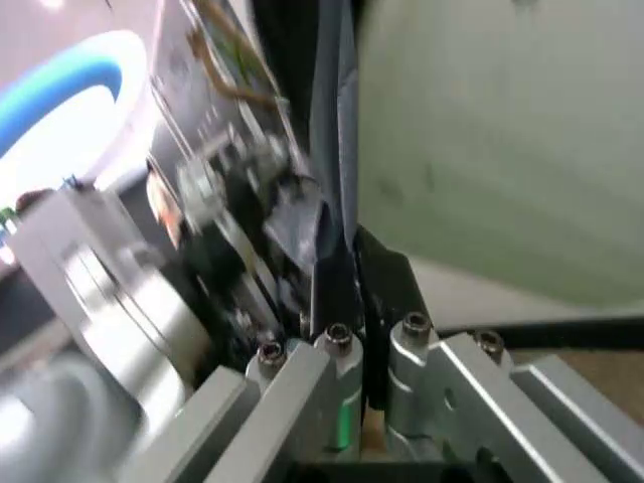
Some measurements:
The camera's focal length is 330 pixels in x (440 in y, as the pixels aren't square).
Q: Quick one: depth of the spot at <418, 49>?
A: 0.539 m
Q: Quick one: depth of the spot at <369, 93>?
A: 0.638 m
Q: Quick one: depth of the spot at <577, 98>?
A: 0.426 m
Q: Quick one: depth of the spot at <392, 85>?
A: 0.599 m
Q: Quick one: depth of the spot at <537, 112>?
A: 0.463 m
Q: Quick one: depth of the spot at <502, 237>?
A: 0.584 m
